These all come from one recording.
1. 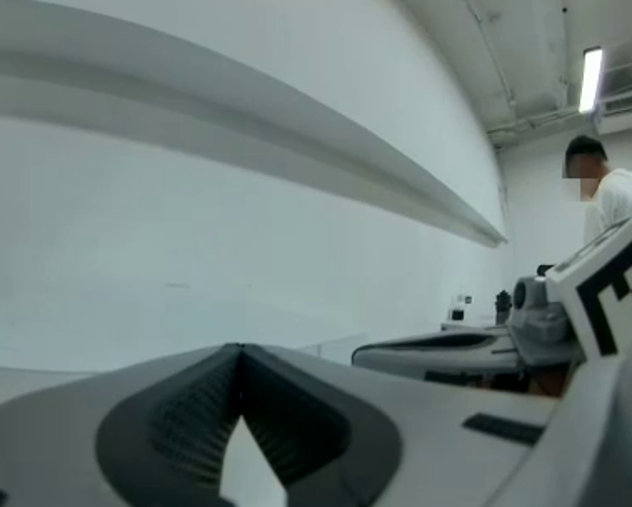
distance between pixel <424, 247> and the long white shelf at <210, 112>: 1246 millimeters.
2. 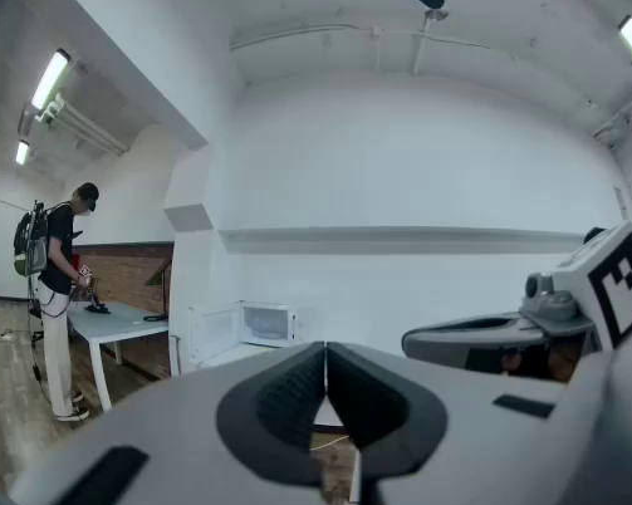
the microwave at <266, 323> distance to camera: 1133 millimeters.
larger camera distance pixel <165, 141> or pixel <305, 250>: Pixel <165, 141>.
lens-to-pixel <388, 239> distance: 1257 millimeters.
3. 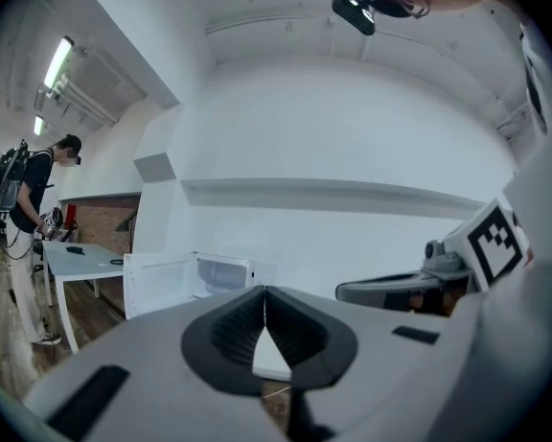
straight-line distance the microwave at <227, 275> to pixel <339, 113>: 1319 millimeters.
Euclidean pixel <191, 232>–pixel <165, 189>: 386 millimeters.
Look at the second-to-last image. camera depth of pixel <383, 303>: 1193 millimeters.
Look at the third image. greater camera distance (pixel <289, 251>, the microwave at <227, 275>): Pixel <289, 251>.
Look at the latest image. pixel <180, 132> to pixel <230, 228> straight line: 831 millimeters.
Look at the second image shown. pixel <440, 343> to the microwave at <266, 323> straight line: 1163 millimeters.
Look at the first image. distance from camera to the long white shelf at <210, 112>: 507 millimeters.
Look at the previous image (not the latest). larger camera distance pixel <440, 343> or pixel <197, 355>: Pixel <197, 355>.
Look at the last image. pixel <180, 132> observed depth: 848 millimeters.
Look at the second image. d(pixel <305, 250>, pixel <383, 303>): 650 millimeters.
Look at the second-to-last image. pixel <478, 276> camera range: 1097 millimeters.
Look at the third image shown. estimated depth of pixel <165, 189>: 889 millimeters.
